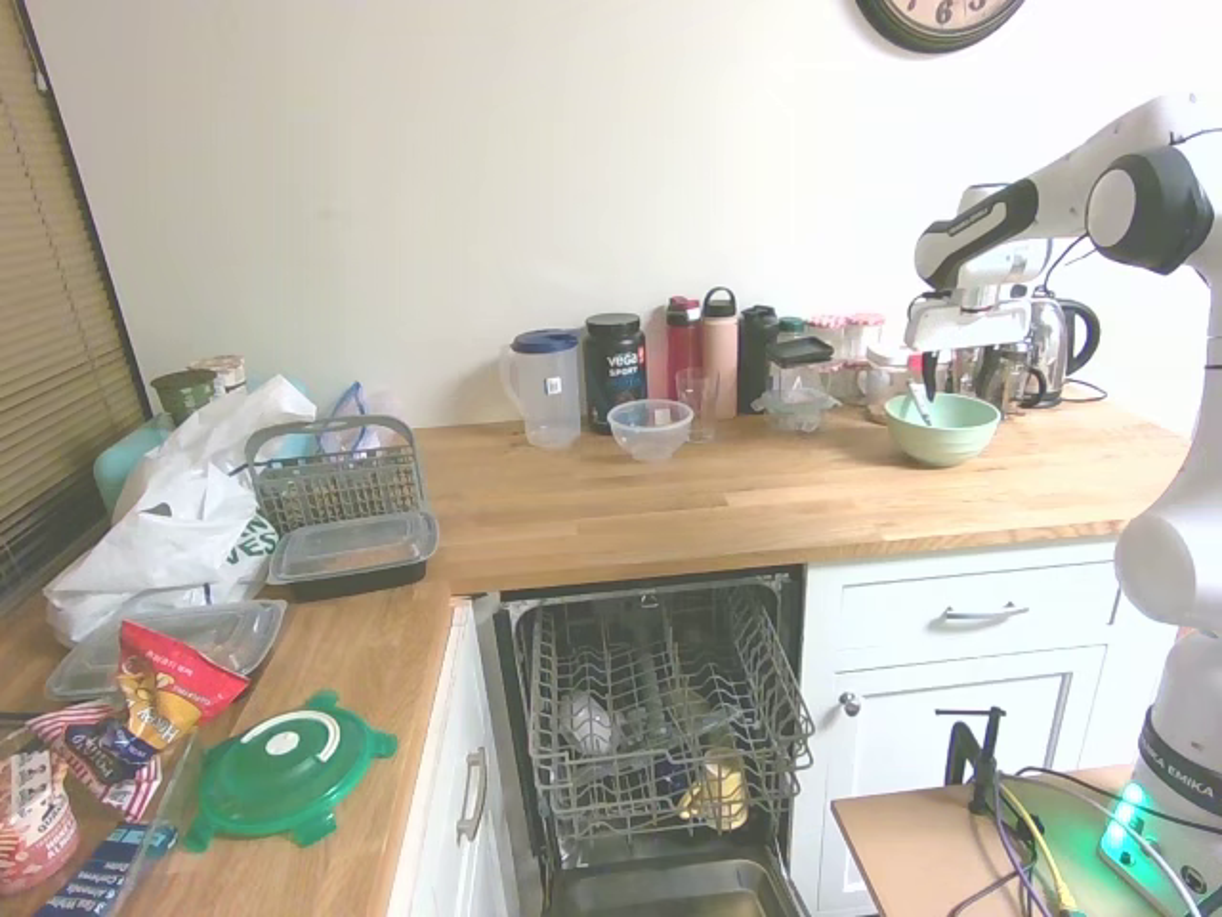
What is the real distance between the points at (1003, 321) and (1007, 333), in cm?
2.3
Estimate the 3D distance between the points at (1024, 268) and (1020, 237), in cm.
15.1
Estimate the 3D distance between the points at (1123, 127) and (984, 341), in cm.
50.6
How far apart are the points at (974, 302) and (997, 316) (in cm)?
7.3
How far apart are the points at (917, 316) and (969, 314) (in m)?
0.08
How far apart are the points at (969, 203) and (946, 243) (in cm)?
14.4
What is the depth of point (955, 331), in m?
1.22
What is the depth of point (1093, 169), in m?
0.79
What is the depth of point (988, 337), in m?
1.23
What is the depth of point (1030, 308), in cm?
120.3
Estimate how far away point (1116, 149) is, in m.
0.76
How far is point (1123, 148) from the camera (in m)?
0.75
